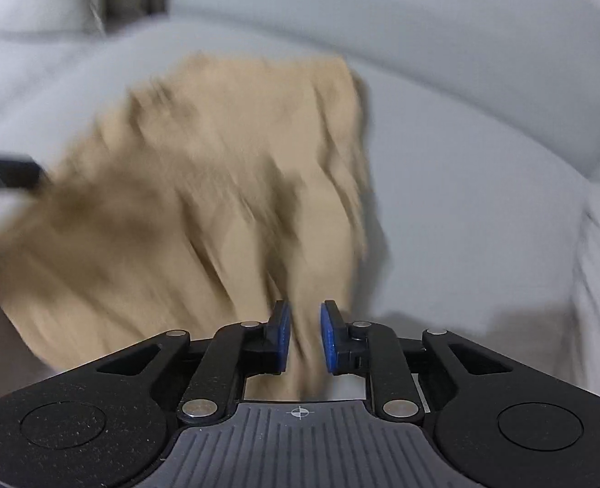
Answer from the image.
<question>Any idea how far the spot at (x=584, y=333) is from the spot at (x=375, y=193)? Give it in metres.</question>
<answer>Straight line: 0.27 metres.</answer>
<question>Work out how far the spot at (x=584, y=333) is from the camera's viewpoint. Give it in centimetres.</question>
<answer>24 centimetres, roughly.</answer>
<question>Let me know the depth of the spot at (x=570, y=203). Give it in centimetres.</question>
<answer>The camera is 35 centimetres from the spot at (x=570, y=203).</answer>
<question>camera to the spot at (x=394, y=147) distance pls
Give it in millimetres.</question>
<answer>389 millimetres from the camera.</answer>
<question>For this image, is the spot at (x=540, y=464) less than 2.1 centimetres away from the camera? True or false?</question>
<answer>false</answer>
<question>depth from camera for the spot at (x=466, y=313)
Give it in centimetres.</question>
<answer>Its depth is about 26 centimetres.</answer>
